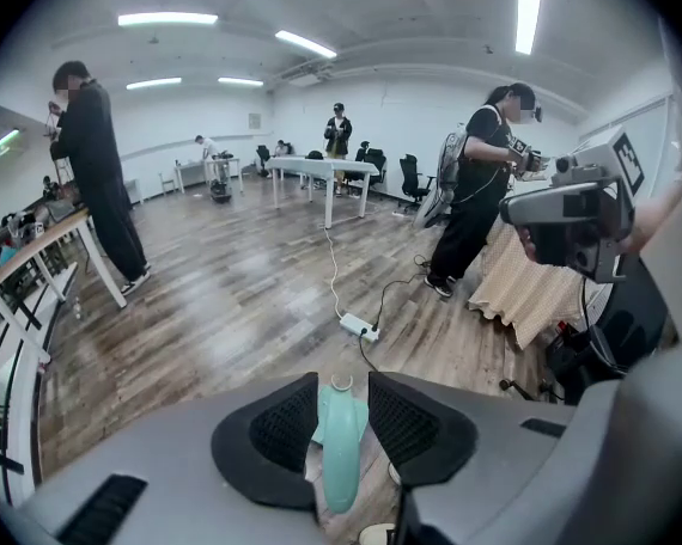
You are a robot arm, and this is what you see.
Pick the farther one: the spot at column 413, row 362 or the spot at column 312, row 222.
The spot at column 312, row 222 is deeper.
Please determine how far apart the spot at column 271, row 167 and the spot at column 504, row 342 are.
The distance is about 326.9 cm.
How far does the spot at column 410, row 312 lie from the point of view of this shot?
Close to 116.1 cm.
